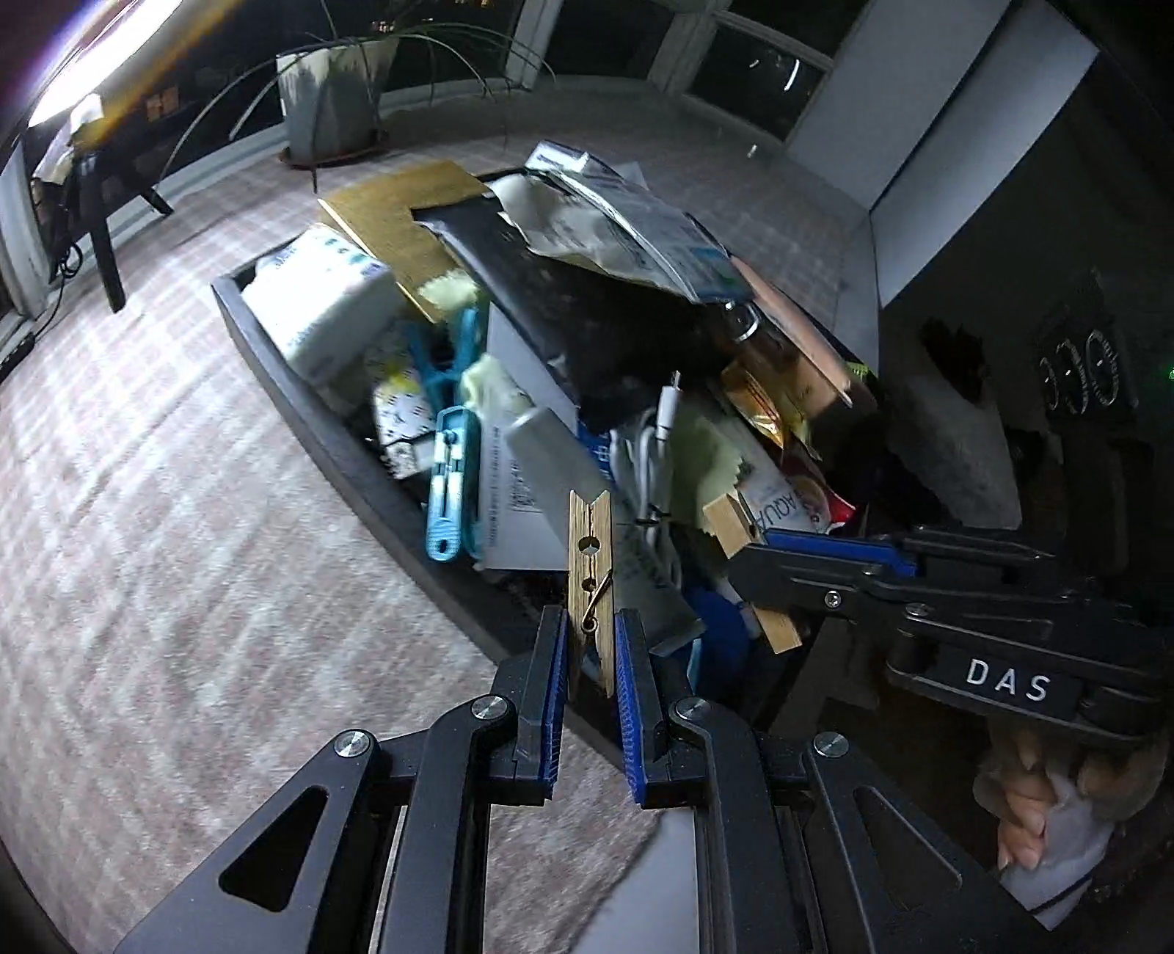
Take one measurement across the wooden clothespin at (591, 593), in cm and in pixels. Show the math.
Actual size ~ 1.2 cm
Opposite edges: (567, 594), (611, 593)
Size in pixels = sqrt((611 - 567)**2 + (594 - 593)**2) = 44 px
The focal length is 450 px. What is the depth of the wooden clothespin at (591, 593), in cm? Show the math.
Depth = focal length * actual size / size in pixels = 450 * 1.2 / 44 = 12.3 cm
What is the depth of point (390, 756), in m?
0.066
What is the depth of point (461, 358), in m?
0.169
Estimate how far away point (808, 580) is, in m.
0.119
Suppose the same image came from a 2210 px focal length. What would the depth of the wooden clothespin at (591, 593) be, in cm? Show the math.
Depth = focal length * actual size / size in pixels = 2210 * 1.2 / 44 = 60.3 cm
